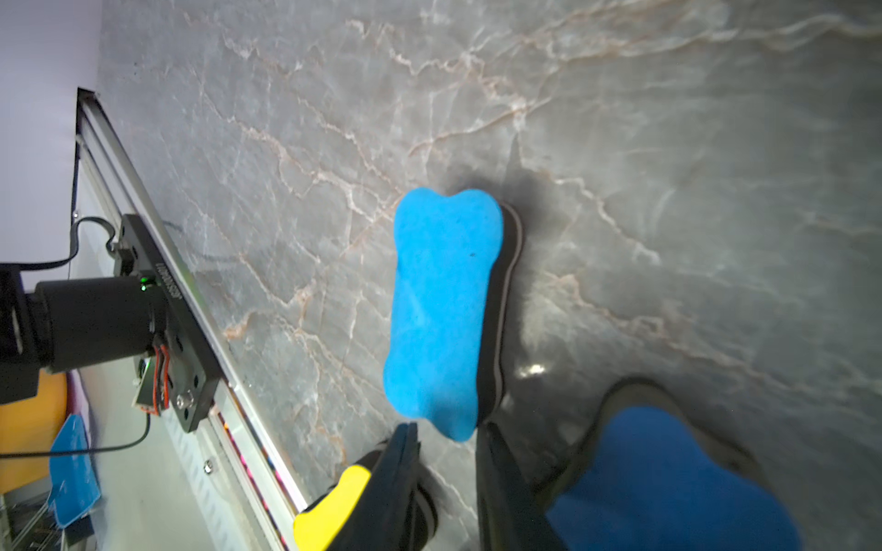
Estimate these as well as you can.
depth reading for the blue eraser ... 8.9 cm
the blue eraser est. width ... 3.6 cm
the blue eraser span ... 6.6 cm
